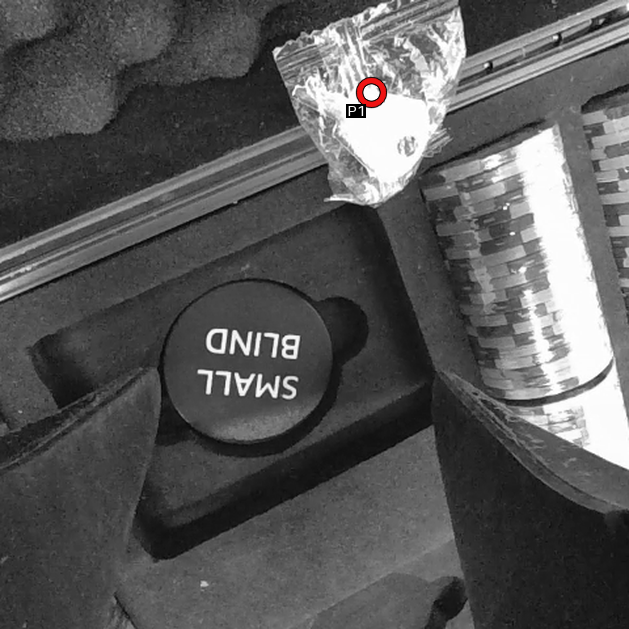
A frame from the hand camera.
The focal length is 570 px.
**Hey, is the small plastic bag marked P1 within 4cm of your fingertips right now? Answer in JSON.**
{"answer": false}

